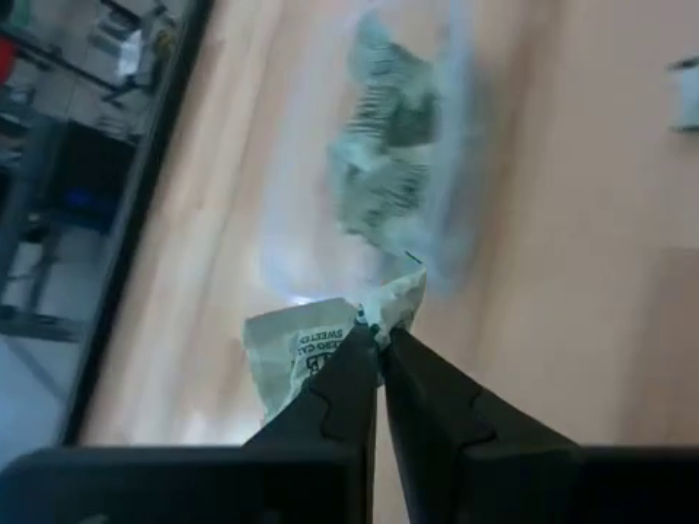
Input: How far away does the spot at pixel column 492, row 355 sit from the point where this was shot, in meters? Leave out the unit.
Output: 0.182
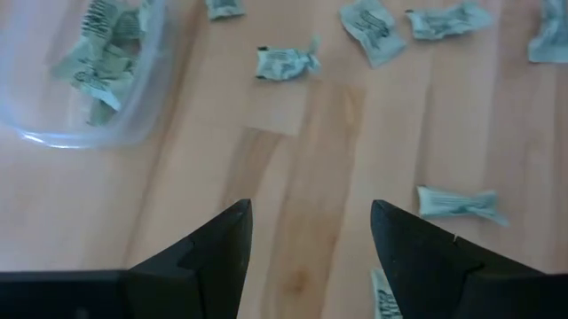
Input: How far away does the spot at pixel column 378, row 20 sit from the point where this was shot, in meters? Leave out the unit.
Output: 0.220
